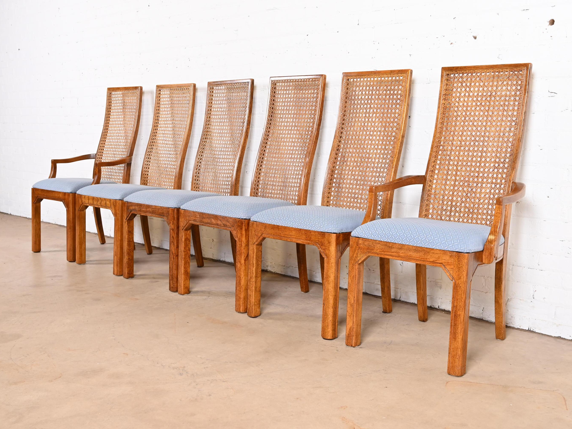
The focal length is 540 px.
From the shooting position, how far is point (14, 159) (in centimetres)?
544

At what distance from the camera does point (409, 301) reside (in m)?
2.77

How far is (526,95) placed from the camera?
2225mm

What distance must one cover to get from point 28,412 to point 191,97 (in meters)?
2.33

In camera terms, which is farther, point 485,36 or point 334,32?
point 334,32

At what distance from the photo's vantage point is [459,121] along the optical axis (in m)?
2.42

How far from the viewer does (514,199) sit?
1.99 metres

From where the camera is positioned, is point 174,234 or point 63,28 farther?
point 63,28

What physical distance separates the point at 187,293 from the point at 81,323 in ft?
2.08

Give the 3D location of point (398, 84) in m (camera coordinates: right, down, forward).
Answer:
(0.54, -0.63, 2.59)

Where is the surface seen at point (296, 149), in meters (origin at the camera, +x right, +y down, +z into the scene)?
(0.06, -0.35, 2.93)

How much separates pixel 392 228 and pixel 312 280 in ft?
4.14

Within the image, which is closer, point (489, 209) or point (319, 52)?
point (489, 209)

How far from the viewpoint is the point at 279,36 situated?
3.20 metres

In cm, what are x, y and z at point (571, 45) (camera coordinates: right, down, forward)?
(118, -70, 221)

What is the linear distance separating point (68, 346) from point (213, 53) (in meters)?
2.21

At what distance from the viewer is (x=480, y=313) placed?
8.29ft

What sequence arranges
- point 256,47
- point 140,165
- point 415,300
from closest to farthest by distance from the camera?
point 415,300 < point 256,47 < point 140,165

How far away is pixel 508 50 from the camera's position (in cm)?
237

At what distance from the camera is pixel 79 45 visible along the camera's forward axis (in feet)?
15.0

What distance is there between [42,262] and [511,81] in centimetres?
291

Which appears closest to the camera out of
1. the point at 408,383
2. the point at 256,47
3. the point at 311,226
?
the point at 408,383

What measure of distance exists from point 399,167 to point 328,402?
1467mm
